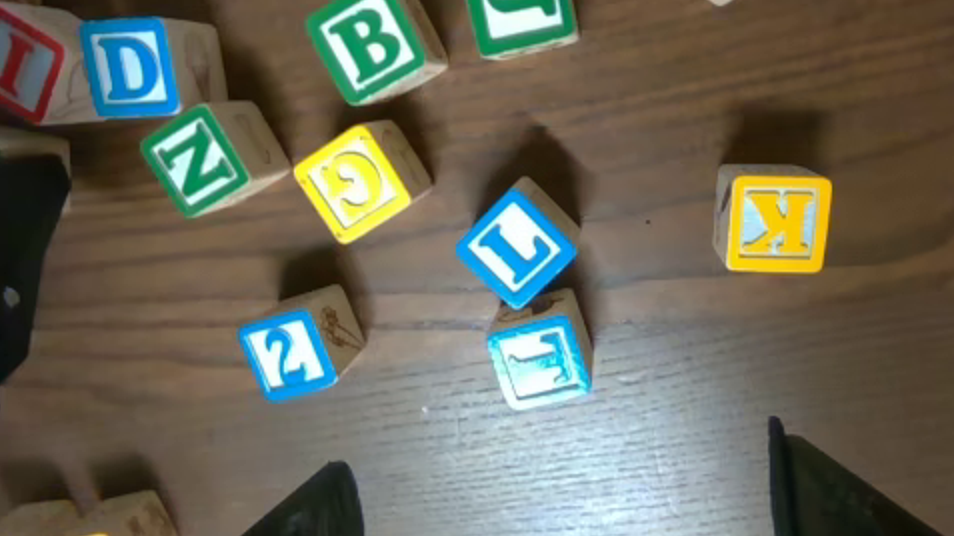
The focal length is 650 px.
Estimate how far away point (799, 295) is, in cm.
23.8
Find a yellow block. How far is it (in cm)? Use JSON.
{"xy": [363, 177], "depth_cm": 21.0}
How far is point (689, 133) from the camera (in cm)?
22.7
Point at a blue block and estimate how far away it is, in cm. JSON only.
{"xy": [293, 365], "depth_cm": 23.1}
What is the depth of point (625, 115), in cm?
22.7
